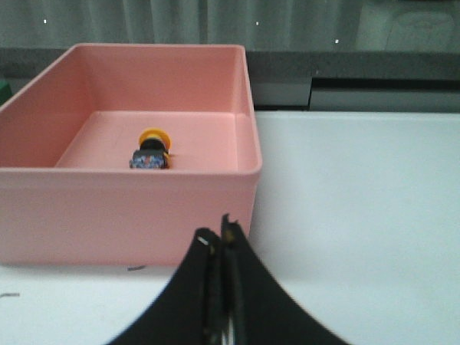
teleop check: sideways distance from claw to the pink bin seen at [57, 197]? Measure in millimetres. Answer in JSON. Positive means left. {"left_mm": 122}
From where this photo was taken, how far away is the pink bin seen at [57, 197]? Measure in millimetres. Answer in JSON. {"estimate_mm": 288}
